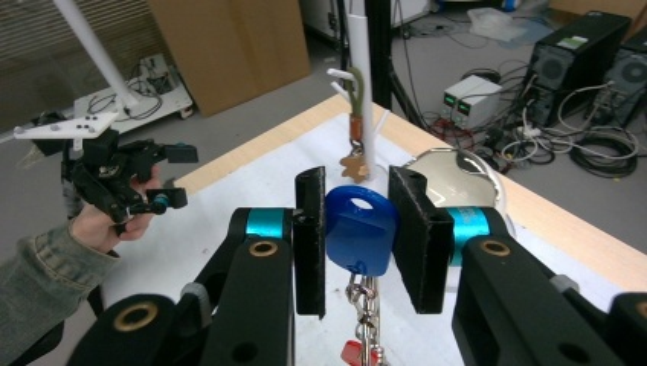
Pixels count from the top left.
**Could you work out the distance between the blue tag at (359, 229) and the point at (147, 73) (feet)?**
7.6 ft

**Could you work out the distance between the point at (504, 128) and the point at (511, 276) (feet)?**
5.4 ft

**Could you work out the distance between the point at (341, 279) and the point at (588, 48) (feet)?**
4.7 ft

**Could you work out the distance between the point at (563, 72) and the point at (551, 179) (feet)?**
1.4 ft

